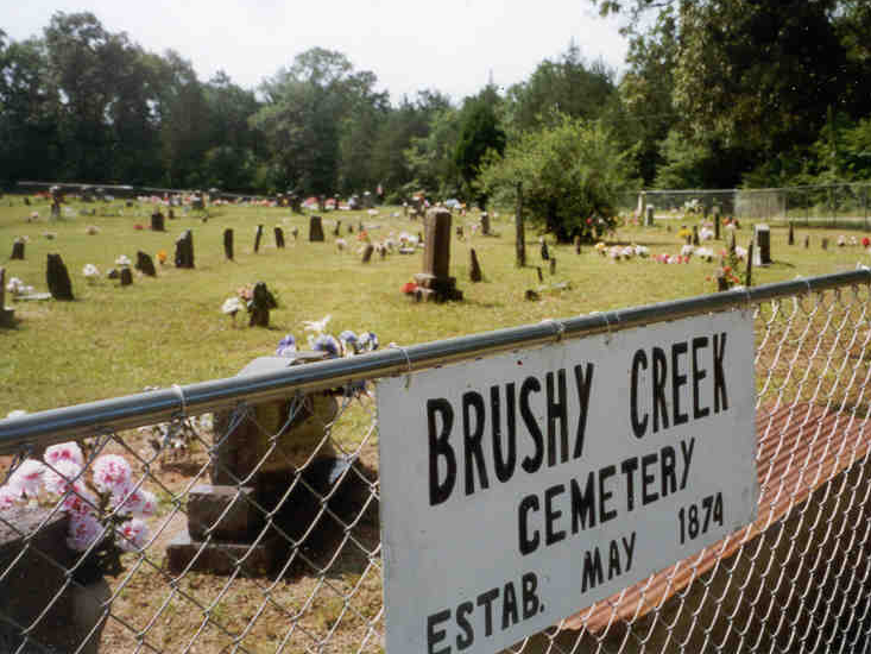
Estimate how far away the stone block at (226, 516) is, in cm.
402.3
